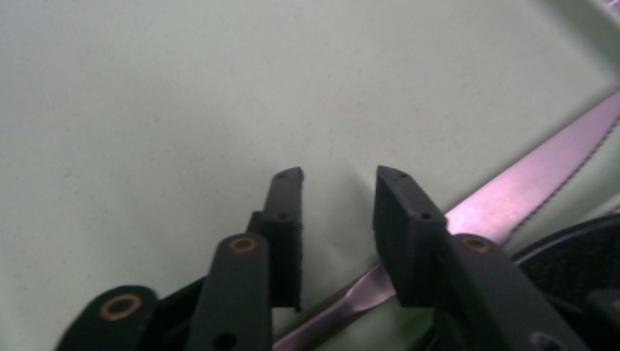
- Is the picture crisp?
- No, it looks somewhat soft and grainy, with muted colours.
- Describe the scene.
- A black two-fingered gripper is held open over a pale, slightly greenish surface. A shiny metal knife with a serrated edge lies diagonally, partly hidden behind the gripper. Part of a dark object with a curved rim shows at the lower right.
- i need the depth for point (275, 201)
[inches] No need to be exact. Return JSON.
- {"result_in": 3}
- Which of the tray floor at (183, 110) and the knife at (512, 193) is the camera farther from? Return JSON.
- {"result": "tray floor"}
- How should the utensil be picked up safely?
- Grip it by the handle and keep the serrated edge away from people.
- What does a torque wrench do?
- It tightens a bolt or nut to a chosen torque.
